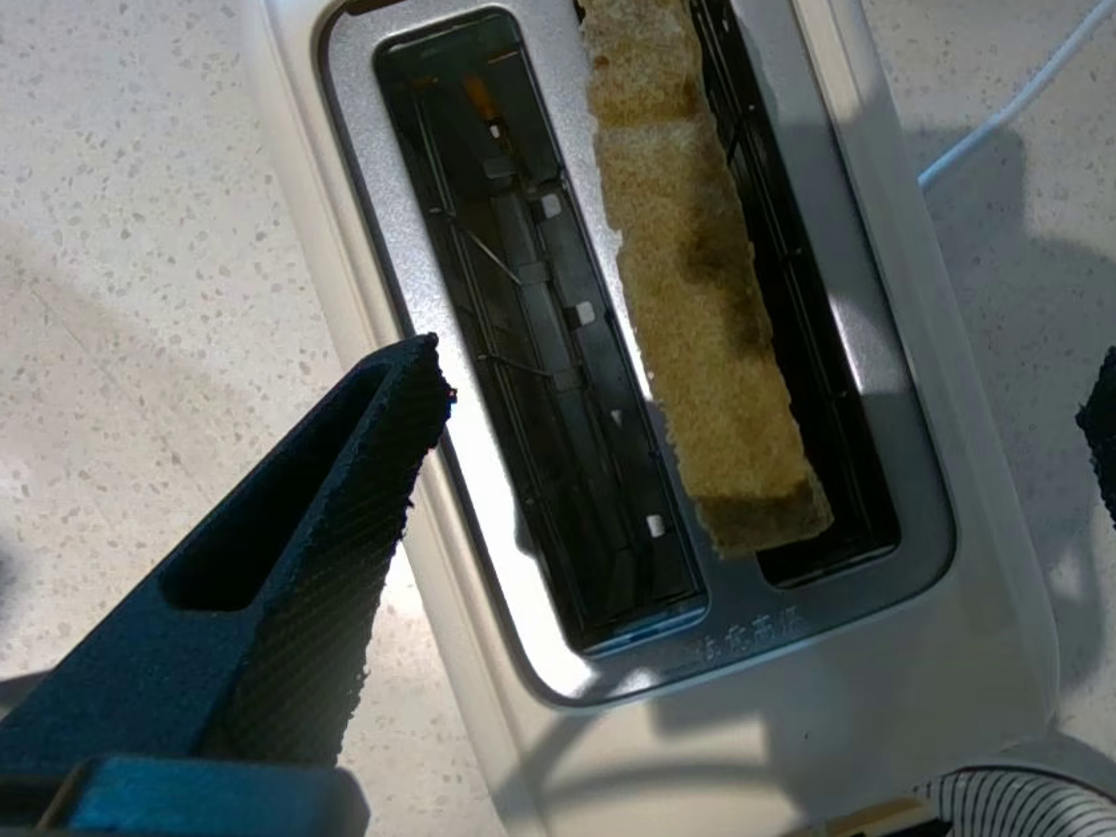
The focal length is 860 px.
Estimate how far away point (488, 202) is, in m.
0.173
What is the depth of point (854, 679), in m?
0.169
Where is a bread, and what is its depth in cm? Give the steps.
Pixel: (671, 197)
Opposite edges: (618, 266), (746, 231)
Apparent span = sqrt((746 - 618)^2 + (266 - 231)^2) = 133 px
Real span: about 2.4 cm
Distance = focal length * real span / apparent span = 860 * 2.4 / 133 = 15.5 cm
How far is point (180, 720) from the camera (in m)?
0.062
